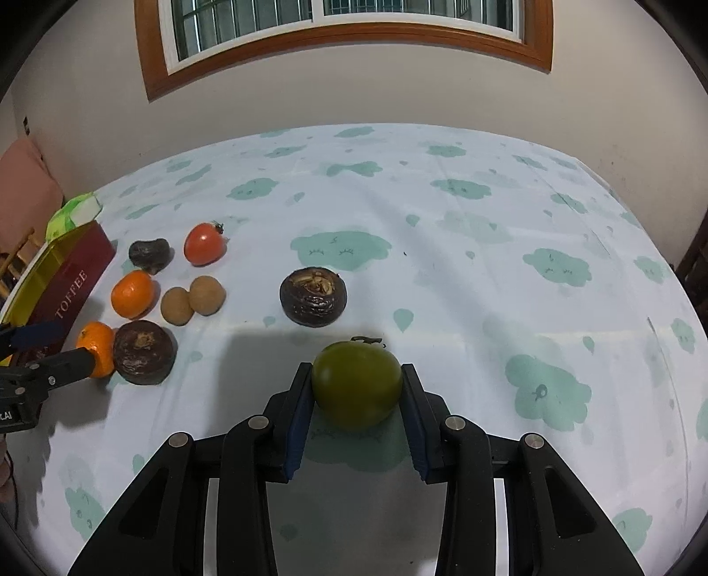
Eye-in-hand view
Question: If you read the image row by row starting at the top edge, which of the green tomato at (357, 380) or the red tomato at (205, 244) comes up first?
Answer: the red tomato

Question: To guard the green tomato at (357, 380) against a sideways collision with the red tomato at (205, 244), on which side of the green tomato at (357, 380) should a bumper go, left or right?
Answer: left

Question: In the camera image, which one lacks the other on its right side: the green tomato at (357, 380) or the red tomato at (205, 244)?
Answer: the green tomato

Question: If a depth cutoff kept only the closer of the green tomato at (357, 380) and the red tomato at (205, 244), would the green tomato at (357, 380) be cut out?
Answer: no

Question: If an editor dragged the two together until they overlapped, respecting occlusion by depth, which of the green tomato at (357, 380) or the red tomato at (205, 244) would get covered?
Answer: the red tomato

